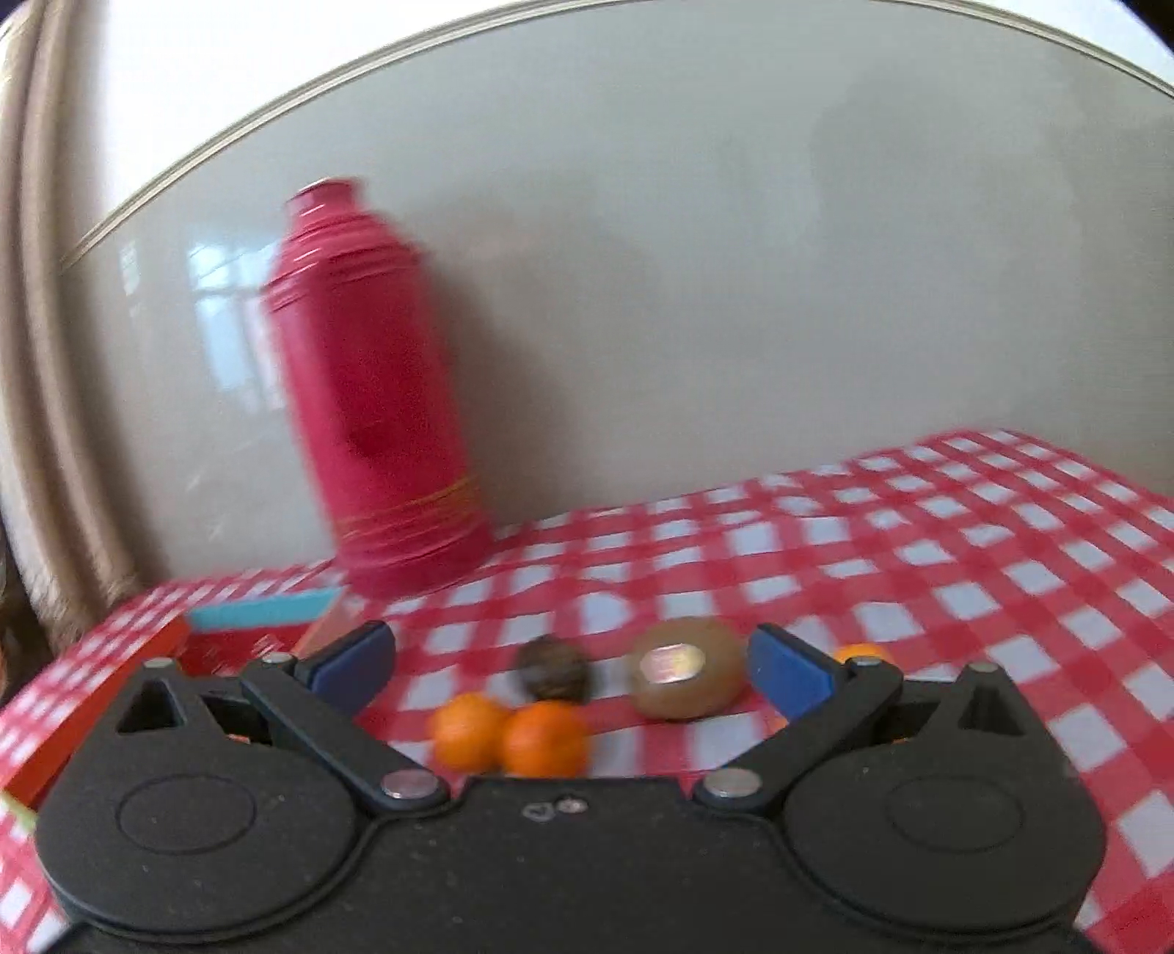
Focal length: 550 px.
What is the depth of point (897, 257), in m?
0.449
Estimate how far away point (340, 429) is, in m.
0.376
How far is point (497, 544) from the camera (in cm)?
50.3
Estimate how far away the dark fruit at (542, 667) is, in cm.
28.2
